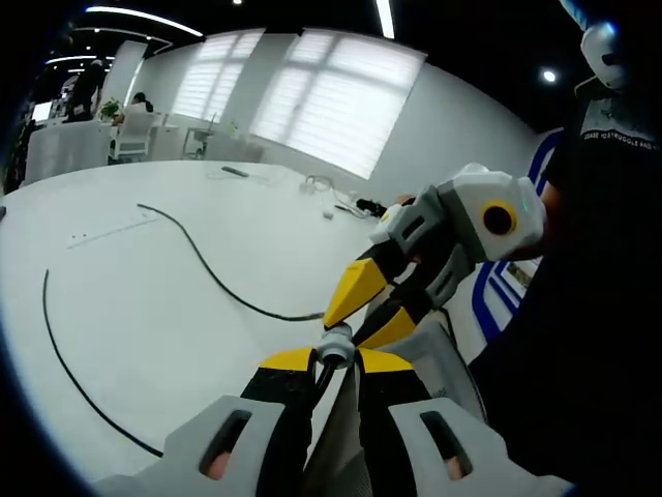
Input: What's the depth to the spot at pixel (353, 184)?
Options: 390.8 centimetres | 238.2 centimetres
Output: 238.2 centimetres
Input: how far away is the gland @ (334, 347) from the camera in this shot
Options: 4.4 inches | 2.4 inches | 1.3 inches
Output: 4.4 inches
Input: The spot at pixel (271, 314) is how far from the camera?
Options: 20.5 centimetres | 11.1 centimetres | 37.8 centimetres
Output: 37.8 centimetres
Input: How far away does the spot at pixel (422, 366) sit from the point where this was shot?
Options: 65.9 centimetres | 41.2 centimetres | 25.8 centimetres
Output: 25.8 centimetres
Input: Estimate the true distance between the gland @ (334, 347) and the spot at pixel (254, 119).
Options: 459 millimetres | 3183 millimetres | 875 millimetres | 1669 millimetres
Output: 3183 millimetres
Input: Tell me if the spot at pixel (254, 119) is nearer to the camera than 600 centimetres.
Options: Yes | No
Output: Yes
